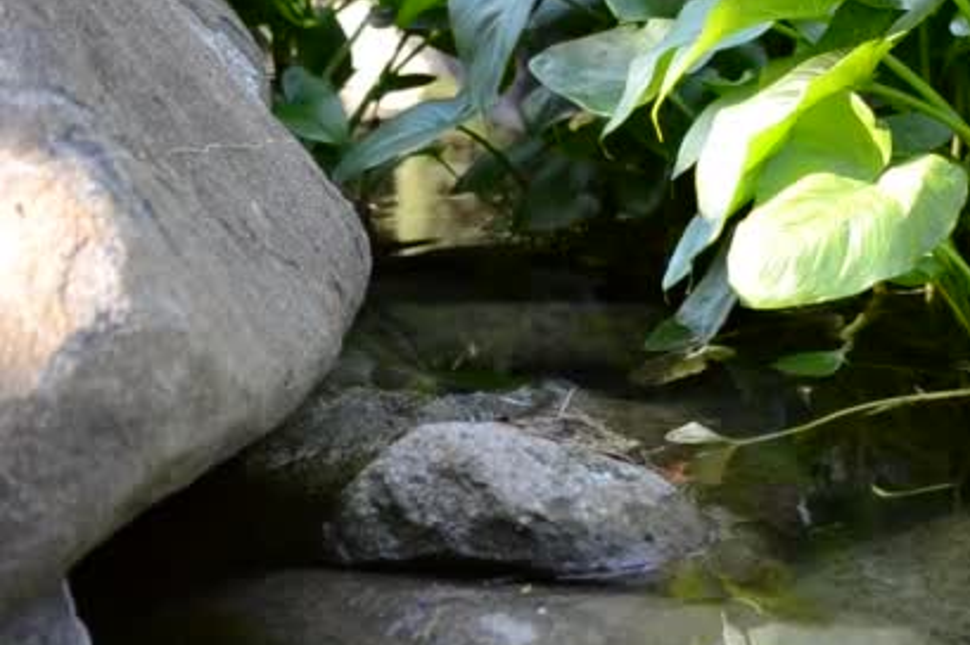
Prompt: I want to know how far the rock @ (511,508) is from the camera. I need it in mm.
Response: 2132 millimetres

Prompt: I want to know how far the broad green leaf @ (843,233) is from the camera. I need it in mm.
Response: 2030 millimetres

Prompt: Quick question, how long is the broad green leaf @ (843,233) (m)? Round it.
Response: 0.20 metres

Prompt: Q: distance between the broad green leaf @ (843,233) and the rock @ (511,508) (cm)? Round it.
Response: 37 centimetres

